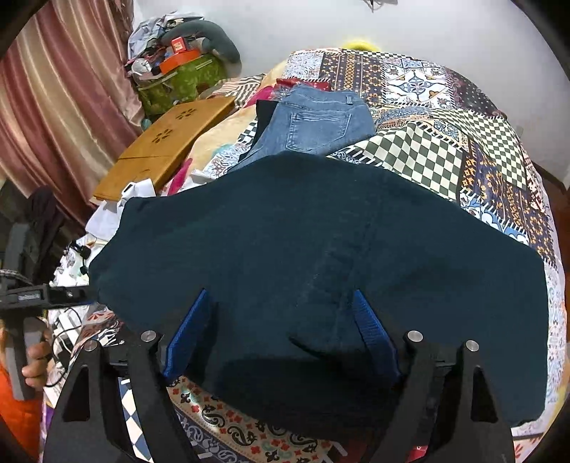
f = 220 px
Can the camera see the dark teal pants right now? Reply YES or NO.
YES
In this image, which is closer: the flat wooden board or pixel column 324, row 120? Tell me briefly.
Pixel column 324, row 120.
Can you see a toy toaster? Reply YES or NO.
NO
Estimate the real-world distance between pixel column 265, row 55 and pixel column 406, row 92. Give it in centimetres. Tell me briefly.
Just about 122.2 cm.
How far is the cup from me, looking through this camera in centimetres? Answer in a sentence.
This photo doesn't show any cup.
